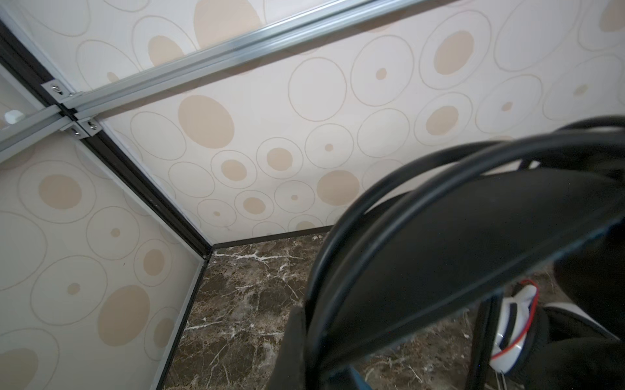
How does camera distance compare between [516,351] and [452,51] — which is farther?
[452,51]

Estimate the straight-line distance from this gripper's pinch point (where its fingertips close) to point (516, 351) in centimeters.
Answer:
33.6

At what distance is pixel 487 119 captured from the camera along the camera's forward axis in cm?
41.8

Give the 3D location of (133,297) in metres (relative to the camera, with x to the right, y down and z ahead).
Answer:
(-0.378, 0.206, 0.468)

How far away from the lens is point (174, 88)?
15.14 inches

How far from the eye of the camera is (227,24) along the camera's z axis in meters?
0.324

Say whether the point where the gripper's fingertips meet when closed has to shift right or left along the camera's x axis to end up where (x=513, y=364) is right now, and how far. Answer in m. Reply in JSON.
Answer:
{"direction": "right", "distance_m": 0.254}

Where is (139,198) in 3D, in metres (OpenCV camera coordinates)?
(-0.399, 0.008, 0.511)

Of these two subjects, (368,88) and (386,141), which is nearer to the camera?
(368,88)

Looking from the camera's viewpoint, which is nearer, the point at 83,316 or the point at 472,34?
the point at 472,34

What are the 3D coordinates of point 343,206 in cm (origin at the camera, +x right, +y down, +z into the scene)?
(8.9, 2.9, 57.6)

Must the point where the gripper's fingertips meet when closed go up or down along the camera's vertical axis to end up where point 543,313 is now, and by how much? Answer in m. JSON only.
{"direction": "down", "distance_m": 0.094}

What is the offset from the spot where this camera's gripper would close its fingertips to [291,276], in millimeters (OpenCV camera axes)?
(-43, 128, 422)

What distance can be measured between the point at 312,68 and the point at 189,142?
289 mm

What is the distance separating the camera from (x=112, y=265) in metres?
0.438

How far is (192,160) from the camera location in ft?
1.596

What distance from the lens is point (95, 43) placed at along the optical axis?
343 mm

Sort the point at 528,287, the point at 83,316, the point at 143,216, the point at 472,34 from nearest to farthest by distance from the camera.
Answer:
the point at 528,287
the point at 472,34
the point at 83,316
the point at 143,216

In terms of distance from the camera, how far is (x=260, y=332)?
0.449 metres

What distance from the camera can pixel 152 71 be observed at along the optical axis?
13.47 inches

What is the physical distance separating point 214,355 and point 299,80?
0.526 meters

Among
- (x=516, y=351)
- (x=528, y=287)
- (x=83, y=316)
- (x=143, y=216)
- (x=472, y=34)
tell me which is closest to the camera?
(x=516, y=351)

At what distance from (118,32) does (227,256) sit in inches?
19.06

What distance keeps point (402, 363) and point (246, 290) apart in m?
0.348

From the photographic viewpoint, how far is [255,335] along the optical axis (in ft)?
1.470

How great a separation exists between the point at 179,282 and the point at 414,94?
694 millimetres
